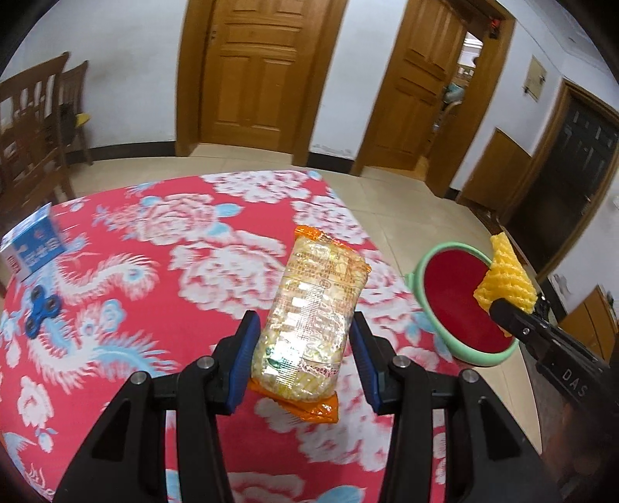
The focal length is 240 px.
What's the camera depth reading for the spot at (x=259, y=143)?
5.7ft
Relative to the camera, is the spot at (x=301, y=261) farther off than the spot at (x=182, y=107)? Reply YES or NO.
NO
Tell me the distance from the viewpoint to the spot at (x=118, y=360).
0.5ft
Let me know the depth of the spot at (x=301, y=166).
5.5ft
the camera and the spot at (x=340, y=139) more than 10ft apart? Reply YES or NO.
NO
